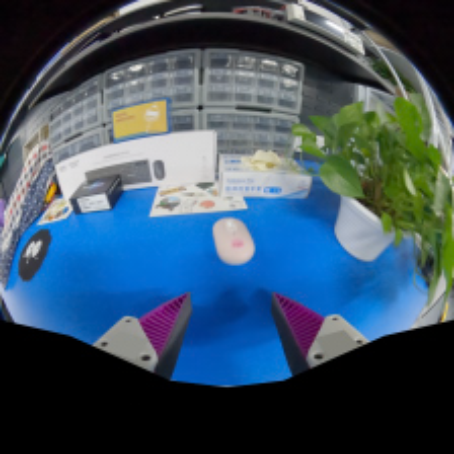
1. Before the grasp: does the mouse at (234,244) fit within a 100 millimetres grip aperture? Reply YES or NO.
YES
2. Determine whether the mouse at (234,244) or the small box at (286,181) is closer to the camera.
The mouse
